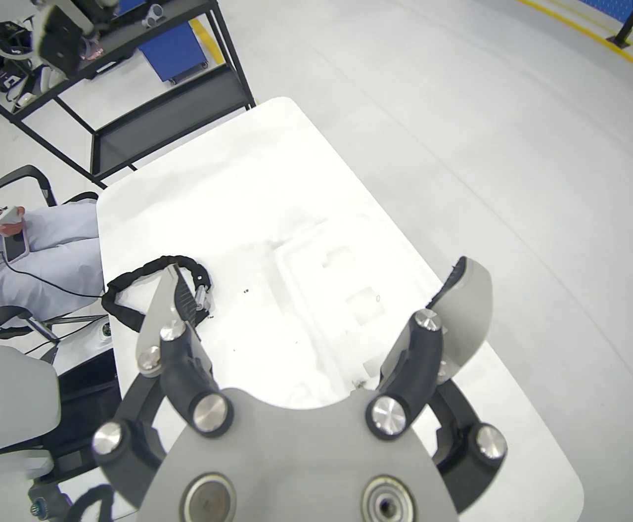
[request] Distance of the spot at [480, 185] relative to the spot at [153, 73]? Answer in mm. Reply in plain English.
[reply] A straight line from the spot at [153, 73] to the spot at [480, 185] would be 2746 mm long.
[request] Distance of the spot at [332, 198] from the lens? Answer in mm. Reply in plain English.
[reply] The spot at [332, 198] appears at a camera distance of 495 mm.
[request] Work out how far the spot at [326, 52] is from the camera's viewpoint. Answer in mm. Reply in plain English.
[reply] From where the picture was taken, the spot at [326, 52] is about 1790 mm away.
